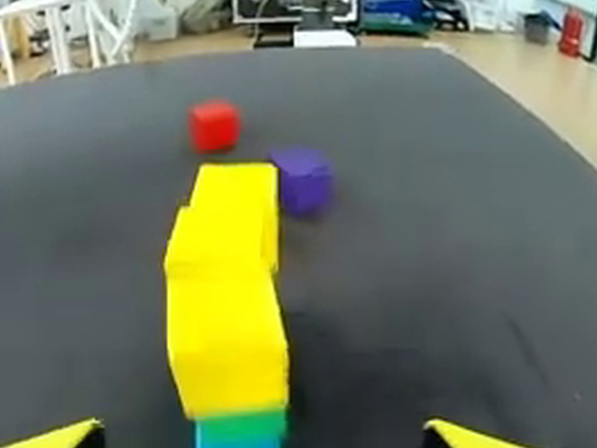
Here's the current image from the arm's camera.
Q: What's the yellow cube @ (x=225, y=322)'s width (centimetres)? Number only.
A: 3.1
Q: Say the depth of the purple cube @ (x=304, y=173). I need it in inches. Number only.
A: 11.8
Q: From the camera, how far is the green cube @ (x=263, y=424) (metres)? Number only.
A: 0.151
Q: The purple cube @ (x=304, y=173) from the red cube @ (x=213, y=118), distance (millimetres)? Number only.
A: 118
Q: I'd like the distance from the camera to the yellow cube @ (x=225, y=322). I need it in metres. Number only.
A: 0.126
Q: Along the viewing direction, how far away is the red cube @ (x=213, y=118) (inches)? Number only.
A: 14.8
